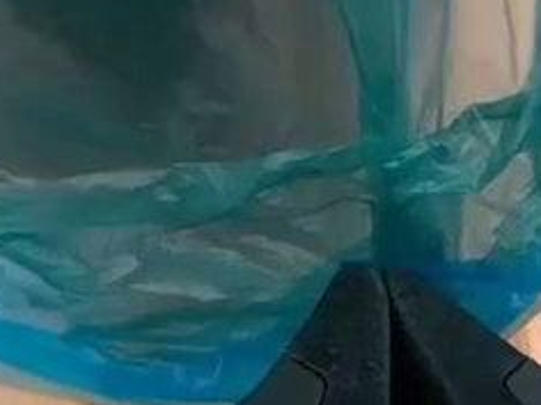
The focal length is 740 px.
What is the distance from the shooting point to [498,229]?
113mm

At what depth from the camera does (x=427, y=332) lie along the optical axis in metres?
0.08

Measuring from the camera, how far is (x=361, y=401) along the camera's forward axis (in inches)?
2.58

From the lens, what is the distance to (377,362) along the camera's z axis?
0.241 feet

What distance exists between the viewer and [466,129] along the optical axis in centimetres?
11.0

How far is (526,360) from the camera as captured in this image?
0.07 m

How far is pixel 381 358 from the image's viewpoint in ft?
0.24

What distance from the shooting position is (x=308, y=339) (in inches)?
3.08

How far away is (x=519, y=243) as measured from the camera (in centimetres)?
11.4
